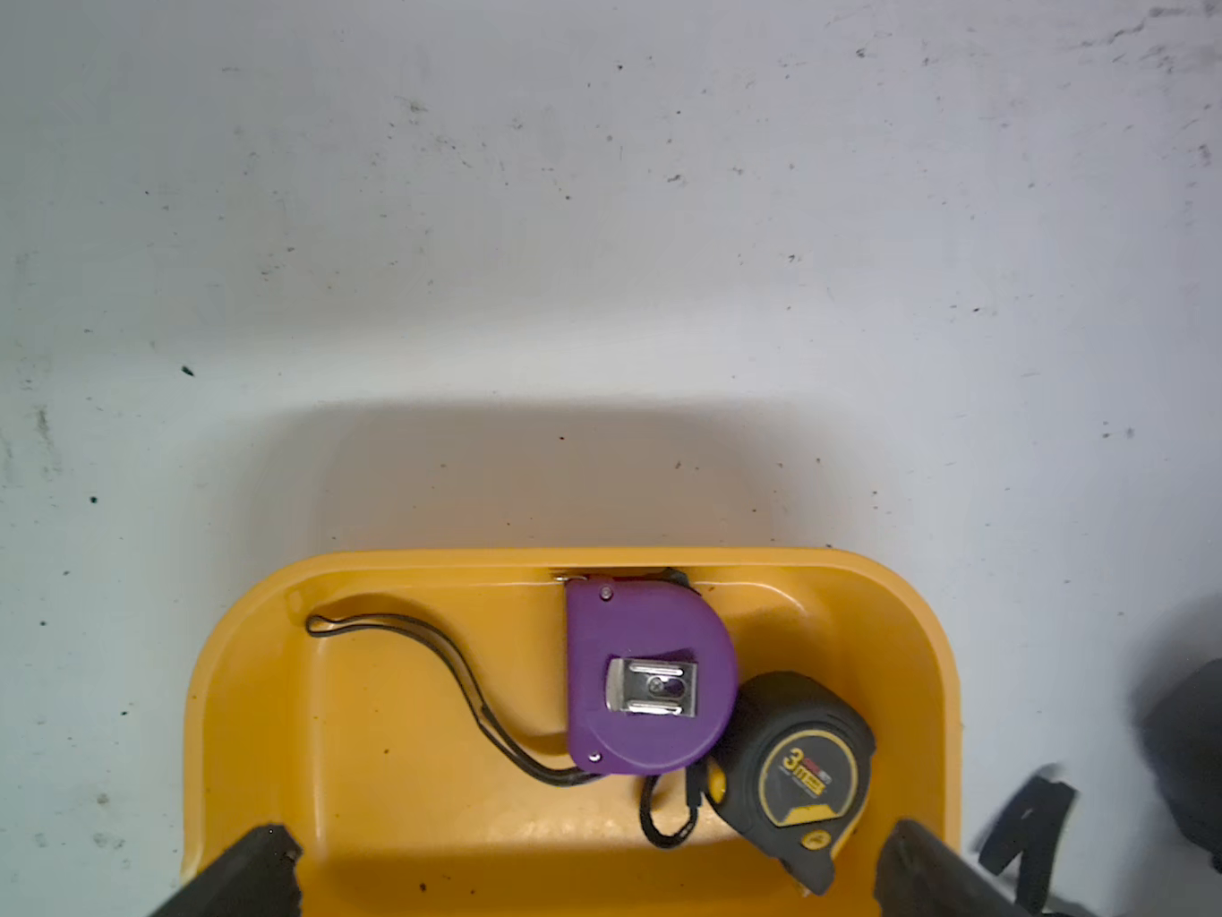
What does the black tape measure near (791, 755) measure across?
I'd estimate 6.0 cm.
